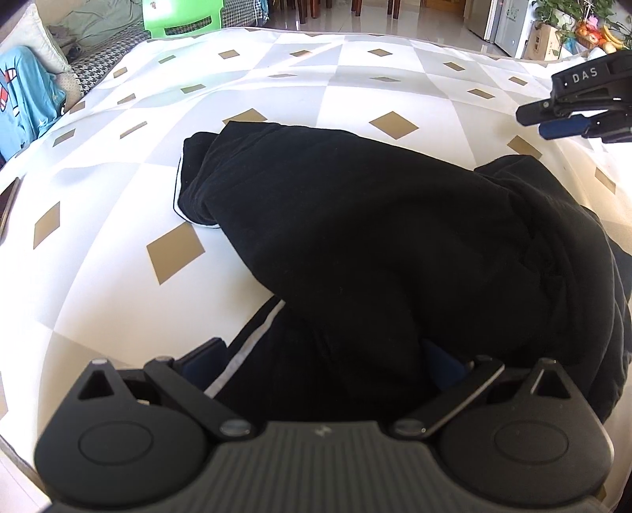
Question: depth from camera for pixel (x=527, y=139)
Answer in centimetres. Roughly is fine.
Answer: 29 cm

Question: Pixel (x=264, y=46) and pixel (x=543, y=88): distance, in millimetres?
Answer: 690 mm

